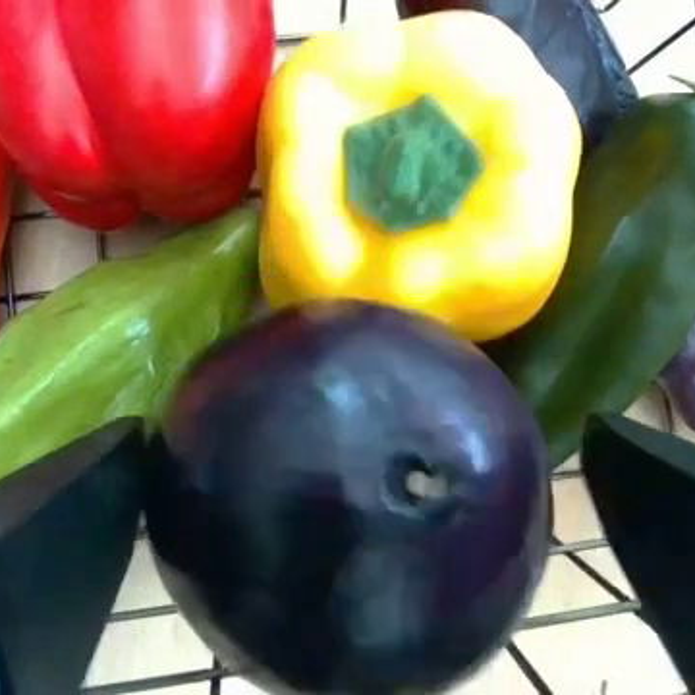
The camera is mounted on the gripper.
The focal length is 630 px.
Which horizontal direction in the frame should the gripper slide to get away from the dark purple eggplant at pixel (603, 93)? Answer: left
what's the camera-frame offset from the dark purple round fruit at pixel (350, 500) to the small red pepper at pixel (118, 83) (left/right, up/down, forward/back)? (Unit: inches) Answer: left 1.8 inches / up 3.0 inches / forward 2.2 inches
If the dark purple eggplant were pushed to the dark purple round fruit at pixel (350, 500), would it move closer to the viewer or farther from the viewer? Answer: closer
